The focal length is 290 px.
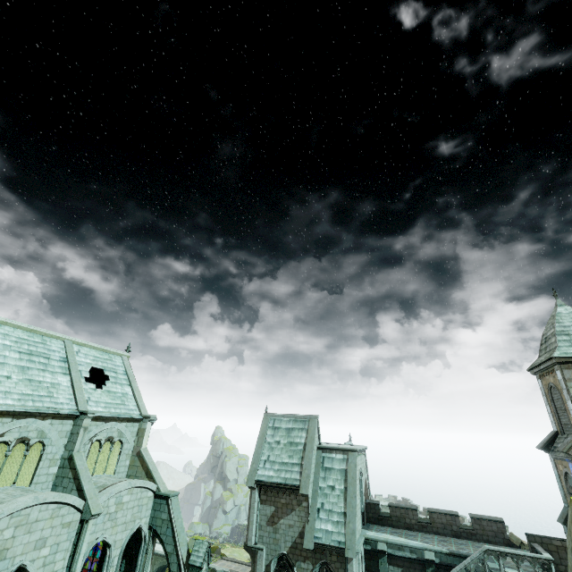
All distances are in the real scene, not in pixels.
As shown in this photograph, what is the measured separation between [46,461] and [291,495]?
57.5 ft

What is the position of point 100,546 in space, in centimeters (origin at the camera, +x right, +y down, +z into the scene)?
(-3003, 4219, 4631)

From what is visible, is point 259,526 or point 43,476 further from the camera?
point 259,526

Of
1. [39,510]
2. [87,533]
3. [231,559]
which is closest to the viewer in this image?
[39,510]

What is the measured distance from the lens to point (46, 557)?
49.6 feet

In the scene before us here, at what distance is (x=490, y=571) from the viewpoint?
59.5 ft

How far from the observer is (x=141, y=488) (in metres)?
20.7

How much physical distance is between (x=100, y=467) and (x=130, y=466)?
3562 millimetres

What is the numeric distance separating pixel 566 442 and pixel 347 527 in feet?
53.9

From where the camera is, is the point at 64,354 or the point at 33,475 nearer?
the point at 33,475

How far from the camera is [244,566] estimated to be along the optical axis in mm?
45656

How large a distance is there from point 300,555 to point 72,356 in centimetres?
2368

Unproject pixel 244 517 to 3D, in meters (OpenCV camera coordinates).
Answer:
(-10.92, 60.92, 75.12)

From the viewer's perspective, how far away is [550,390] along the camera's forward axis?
23266mm

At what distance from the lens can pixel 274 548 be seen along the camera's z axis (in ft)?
72.3

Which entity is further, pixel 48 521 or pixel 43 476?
pixel 43 476

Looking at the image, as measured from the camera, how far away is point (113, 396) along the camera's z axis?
2445 centimetres

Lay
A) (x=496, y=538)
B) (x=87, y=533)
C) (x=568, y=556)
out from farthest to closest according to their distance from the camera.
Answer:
(x=496, y=538)
(x=87, y=533)
(x=568, y=556)

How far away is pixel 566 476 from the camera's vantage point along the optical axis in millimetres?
21016

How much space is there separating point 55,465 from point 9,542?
213 inches

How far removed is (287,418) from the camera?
27578 mm

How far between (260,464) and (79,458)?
1370 cm

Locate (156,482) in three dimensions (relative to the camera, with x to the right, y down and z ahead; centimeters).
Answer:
(-993, 1509, 2200)
